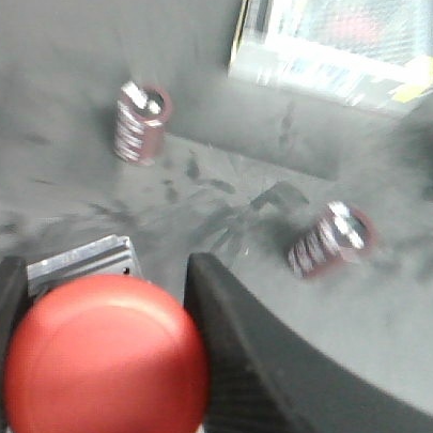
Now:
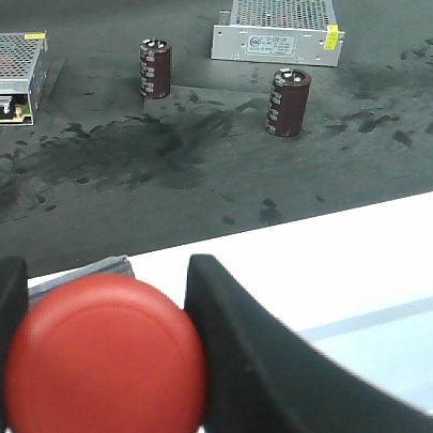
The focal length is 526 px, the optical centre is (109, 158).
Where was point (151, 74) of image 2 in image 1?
[137, 144]
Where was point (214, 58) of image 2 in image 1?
[233, 76]
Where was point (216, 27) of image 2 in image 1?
[245, 38]
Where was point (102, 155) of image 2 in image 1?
hidden
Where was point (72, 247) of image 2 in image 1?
out of view
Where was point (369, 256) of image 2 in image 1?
out of view
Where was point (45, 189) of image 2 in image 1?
out of view
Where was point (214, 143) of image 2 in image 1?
hidden
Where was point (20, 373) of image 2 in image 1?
on the gripper
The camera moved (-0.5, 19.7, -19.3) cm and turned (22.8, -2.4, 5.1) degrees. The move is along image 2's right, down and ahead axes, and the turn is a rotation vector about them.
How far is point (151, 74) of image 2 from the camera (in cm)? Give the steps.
Same point in image 1: (137, 144)
Lens distortion: small
With the camera's turn undone = (137, 144) rotated by (-22.8, 2.4, -5.1) degrees = (171, 359)
Shift in y = 359 - 74 = 285 px
Pixels from centre = 359 - 158 = 201 px
Depth = (focal length * move down - pixels from centre * move ahead) / shift = (526 * 19.7 - 201 * (-19.3)) / 285 = (10362.2 - (-3879.3)) / 285 = 14241.5 / 285 = 50.0 cm
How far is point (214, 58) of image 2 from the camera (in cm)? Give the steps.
Same point in image 1: (233, 76)
Lens distortion: small
With the camera's turn undone = (233, 76) rotated by (-22.8, 2.4, -5.1) degrees = (260, 276)
Shift in y = 276 - 58 = 218 px
Pixels from centre = 276 - 158 = 118 px
Depth = (focal length * move down - pixels from centre * move ahead) / shift = (526 * 19.7 - 118 * (-19.3)) / 218 = (10362.2 - (-2277.4)) / 218 = 12639.6 / 218 = 58.0 cm
